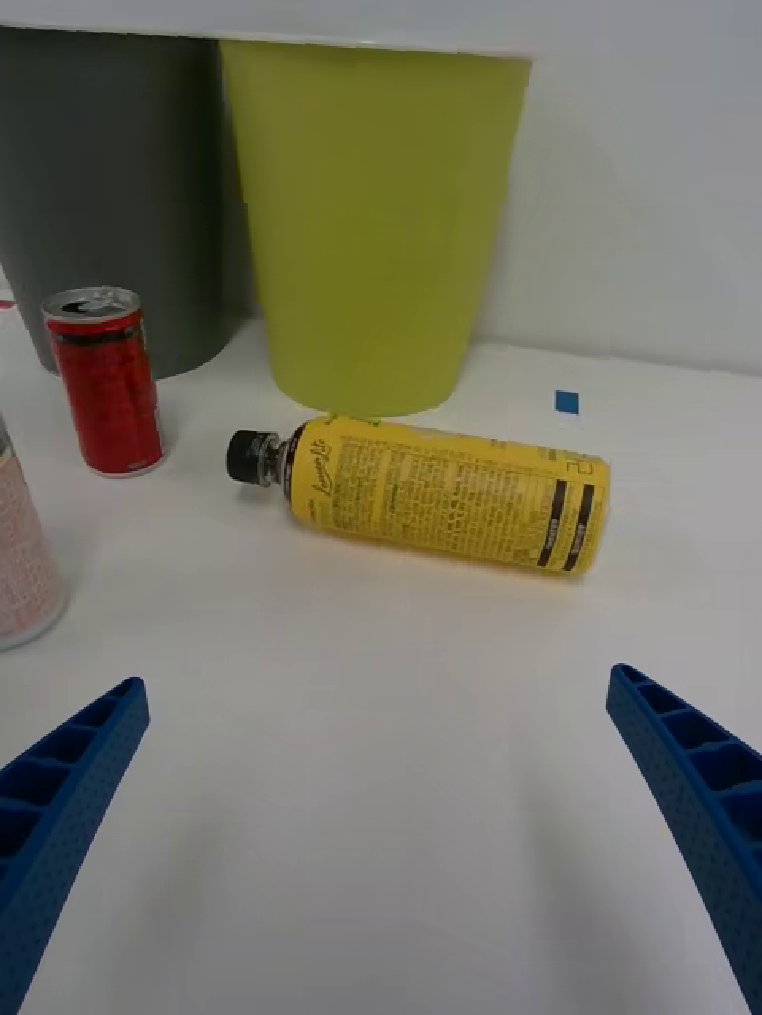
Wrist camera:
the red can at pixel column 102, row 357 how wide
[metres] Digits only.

0.047

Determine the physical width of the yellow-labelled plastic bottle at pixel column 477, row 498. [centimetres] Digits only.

6.2

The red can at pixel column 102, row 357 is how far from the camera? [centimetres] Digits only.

34.7

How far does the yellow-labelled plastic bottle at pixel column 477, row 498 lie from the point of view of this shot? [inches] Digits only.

12.3

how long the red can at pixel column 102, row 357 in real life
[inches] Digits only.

4.4

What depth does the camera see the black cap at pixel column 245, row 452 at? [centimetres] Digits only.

35.2

